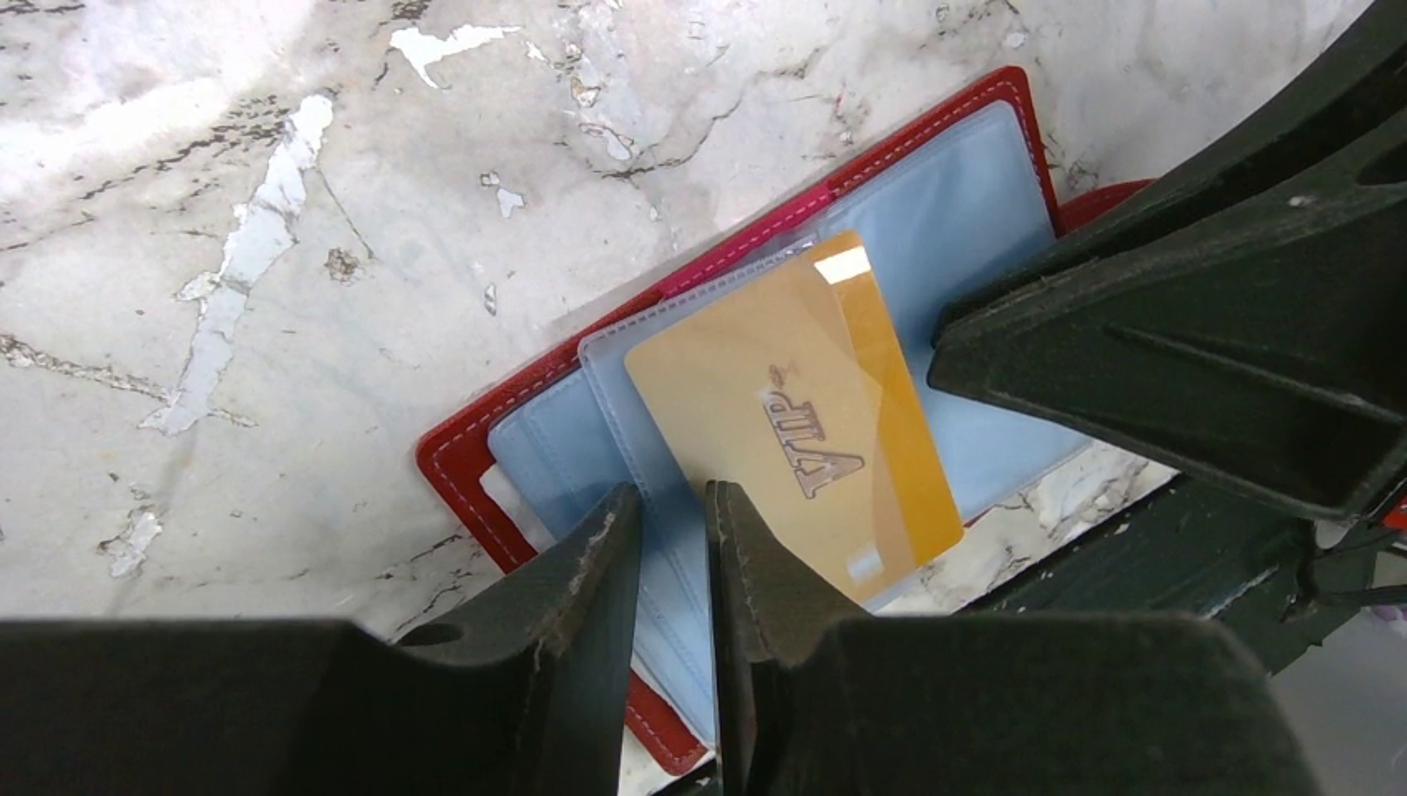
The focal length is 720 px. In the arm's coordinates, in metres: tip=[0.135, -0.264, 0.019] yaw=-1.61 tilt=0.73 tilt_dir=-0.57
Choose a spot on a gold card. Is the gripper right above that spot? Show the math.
Gold card: at (774, 385)
Spot straight below the gripper: (671, 493)
Offset right in the image ≈ 0.021 m
Offset up in the image ≈ 0.022 m
Image right, in the arm's axes = (cos(yaw), sin(yaw)) = (cos(-1.61), sin(-1.61)) = (-0.039, -0.999)
Image up, in the arm's axes = (-sin(yaw), cos(yaw)) = (0.999, -0.039)
Move = offset right * image right + offset up * image up = 0.021 * (-0.039, -0.999) + 0.022 * (0.999, -0.039) = (0.021, -0.022) m
Target = tip + move = (0.135, -0.264) + (0.021, -0.022) = (0.156, -0.286) m
Length of the move = sqrt(0.021^2 + (-0.022)^2) = 0.030 m
Lined up (within 0.02 m)? 0.030 >= 0.02, so no
